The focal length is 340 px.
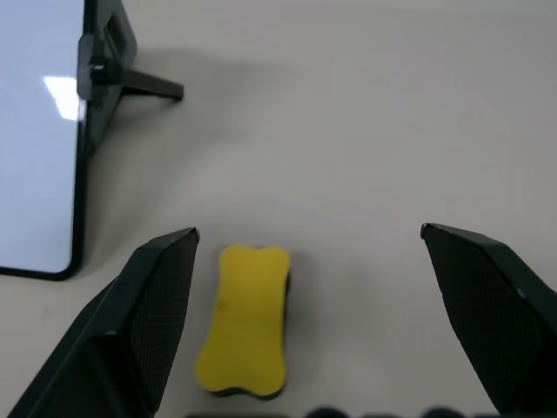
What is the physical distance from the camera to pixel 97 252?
17.5 cm

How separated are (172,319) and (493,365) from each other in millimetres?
69

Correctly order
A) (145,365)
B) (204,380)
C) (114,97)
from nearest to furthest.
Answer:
(145,365) < (204,380) < (114,97)

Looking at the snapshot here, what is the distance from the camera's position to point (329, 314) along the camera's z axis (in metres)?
0.160

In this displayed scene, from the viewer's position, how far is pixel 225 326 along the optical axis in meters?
0.149

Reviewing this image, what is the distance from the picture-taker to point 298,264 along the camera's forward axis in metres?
0.174

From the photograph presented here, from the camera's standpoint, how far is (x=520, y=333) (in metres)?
0.063

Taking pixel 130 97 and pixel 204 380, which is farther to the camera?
pixel 130 97

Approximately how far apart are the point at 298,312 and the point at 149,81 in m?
0.143

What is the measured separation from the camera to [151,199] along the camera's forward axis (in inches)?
7.42

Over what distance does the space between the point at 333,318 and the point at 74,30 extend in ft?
0.583

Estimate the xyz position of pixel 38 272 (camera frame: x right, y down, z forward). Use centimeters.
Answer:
(-11.5, 3.1, 16.6)

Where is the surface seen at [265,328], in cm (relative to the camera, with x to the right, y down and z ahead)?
(-0.4, 5.2, 14.9)

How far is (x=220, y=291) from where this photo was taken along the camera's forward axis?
0.514 ft

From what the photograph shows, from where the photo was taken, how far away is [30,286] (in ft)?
0.549

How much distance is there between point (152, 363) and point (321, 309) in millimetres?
108

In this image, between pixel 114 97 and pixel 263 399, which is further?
pixel 114 97
